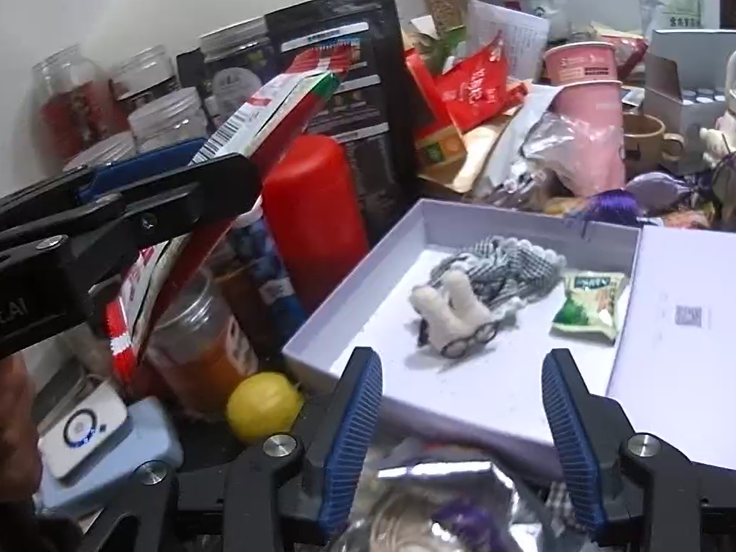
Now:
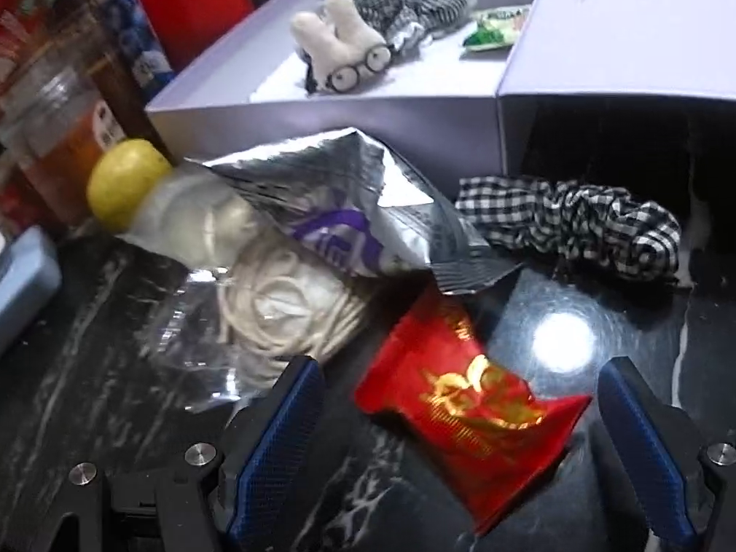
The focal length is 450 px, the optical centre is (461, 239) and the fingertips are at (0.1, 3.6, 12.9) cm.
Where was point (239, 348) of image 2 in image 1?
out of view
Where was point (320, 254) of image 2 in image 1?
[455, 531]
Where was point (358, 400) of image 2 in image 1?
out of view
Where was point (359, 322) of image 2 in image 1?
out of view
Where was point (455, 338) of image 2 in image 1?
out of view
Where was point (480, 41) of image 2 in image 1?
[568, 321]
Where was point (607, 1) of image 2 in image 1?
[679, 338]
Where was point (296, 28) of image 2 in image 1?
[419, 300]
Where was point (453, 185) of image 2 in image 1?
[546, 486]
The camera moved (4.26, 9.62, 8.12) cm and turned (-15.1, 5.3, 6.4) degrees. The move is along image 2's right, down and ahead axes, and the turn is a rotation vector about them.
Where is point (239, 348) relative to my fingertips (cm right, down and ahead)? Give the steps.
Match in image 1: out of view, so can't triangulate
Estimated depth: about 16.0 cm
Right of the camera: about -8.9 cm
Down from the camera: about 4.4 cm
Offset = (right, down, depth) - fingertips = (-8.9, 4.4, 16.0) - (0.1, 3.6, 12.9) = (-9.0, 0.8, 3.1) cm
Would the fingertips close on that exact spot? no
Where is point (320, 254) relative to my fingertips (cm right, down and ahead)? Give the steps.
Match in image 1: (455, 531)
Lens distortion: too large to triangulate
Estimated depth: about 16.7 cm
Right of the camera: about -5.4 cm
Down from the camera: about 0.6 cm
Offset = (right, down, depth) - fingertips = (-5.4, 0.6, 16.7) - (0.1, 3.6, 12.9) = (-5.5, -3.0, 3.8) cm
Would the fingertips close on that exact spot? no
